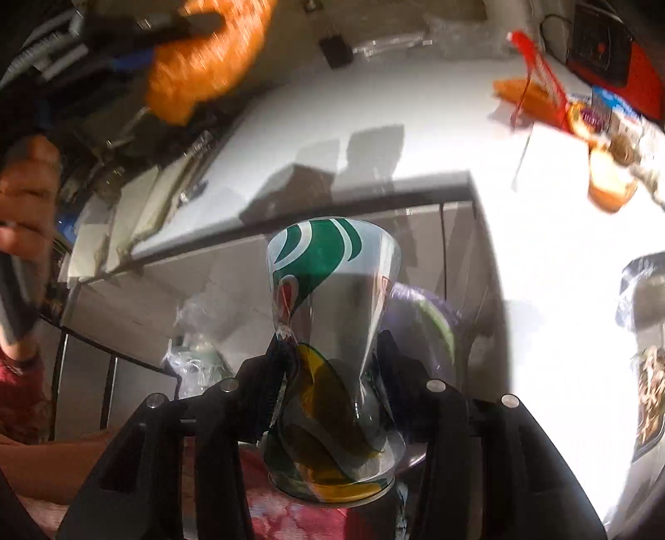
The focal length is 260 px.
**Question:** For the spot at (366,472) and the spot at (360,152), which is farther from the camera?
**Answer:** the spot at (360,152)

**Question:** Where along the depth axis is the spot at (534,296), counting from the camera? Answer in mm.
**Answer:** about 112 mm

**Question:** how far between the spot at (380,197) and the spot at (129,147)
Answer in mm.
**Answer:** about 647 mm

